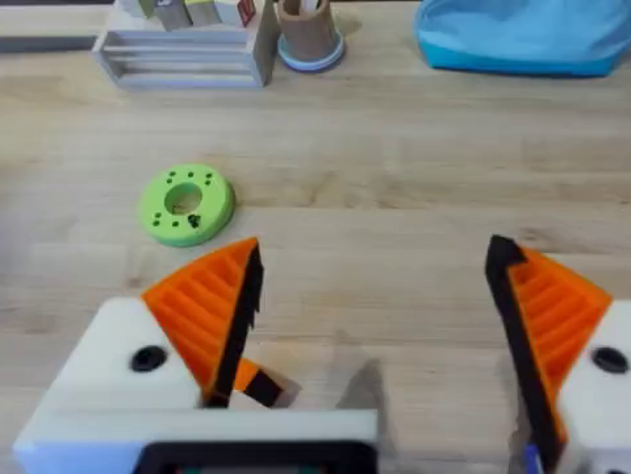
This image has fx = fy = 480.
the green disc near (187, 203) real width: 8.8 cm
the light blue pouch near (514, 37) range from camera: 52.0 cm
